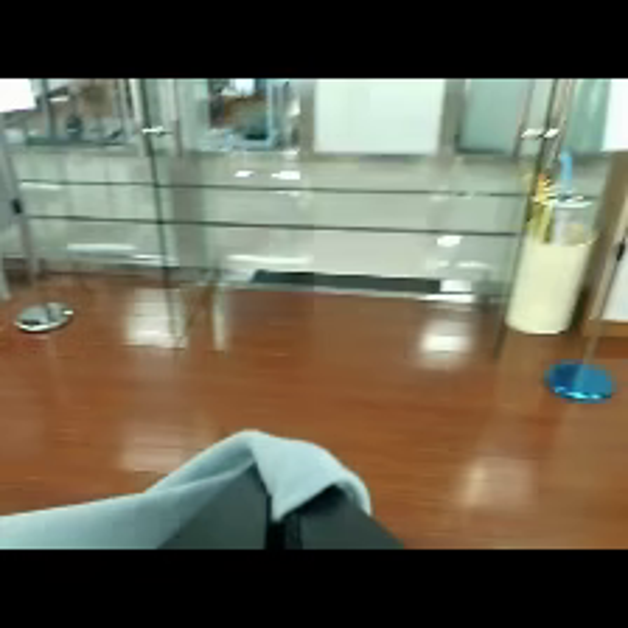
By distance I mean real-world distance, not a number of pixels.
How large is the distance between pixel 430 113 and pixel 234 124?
31.9 cm

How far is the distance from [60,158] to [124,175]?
12.2cm

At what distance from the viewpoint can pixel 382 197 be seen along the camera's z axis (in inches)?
42.81

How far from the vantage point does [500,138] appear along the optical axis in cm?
100.1

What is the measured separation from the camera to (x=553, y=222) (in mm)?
939

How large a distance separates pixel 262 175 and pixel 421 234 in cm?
29.3

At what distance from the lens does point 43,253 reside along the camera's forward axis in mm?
1264

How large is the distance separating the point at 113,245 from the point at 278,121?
15.60 inches

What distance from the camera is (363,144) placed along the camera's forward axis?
105.4 centimetres

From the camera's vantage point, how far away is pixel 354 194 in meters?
1.093

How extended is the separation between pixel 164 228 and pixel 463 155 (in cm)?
53.7

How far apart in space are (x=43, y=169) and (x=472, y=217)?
76.3cm

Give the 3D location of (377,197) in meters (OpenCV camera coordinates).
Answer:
(0.177, -0.258, 1.089)

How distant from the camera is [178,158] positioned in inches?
43.88

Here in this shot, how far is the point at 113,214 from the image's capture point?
1.192 meters

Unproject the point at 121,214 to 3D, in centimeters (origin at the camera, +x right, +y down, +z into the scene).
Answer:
(-27.8, -25.0, 118.8)

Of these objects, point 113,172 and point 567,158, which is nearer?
point 567,158

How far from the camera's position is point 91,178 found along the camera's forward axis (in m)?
1.165

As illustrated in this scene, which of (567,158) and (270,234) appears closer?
(567,158)

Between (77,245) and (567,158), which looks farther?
(77,245)

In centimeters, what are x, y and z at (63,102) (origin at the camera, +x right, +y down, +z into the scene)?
(-35.9, -42.4, 110.3)
